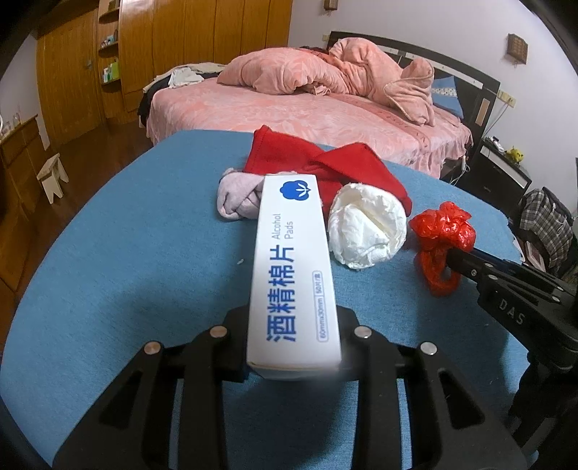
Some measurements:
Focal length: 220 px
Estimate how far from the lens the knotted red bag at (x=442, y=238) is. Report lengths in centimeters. 15.2 centimeters
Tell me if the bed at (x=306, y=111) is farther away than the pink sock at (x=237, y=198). Yes
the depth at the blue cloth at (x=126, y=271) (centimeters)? 13.5 centimeters
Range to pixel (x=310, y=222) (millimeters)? 104 millimeters
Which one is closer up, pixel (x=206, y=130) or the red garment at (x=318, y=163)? The red garment at (x=318, y=163)
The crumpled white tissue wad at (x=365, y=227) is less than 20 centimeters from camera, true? Yes
